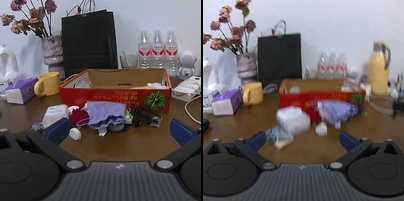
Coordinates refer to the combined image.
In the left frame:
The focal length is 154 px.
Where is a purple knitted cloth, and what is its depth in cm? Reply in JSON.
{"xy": [105, 115], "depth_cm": 31.0}
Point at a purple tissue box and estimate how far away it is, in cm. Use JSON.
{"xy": [21, 91], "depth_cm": 49.2}
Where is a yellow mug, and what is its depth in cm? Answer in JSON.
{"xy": [48, 83], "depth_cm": 56.7}
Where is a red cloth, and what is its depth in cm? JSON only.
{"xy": [78, 117], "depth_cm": 37.0}
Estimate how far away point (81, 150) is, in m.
0.29
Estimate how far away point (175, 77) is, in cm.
70.6
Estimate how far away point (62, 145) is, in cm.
30.0
